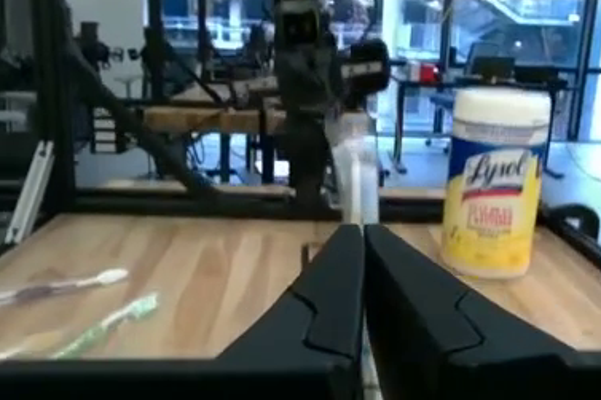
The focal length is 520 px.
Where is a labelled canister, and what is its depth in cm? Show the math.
Position in the image: (501, 113)
Opposite edges: (485, 278), (504, 88)
Apparent size = √((504 − 485)² + (278 − 88)²) = 191 px
Physical size ≈ 21.5 cm
Depth = focal length × physical size / apparent size = 520 × 21.5 / 191 = 58.5 cm
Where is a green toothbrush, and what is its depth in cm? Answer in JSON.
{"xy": [142, 308], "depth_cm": 49.2}
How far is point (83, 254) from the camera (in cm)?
61.8
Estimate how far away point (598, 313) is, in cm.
52.4
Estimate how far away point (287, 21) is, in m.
0.566
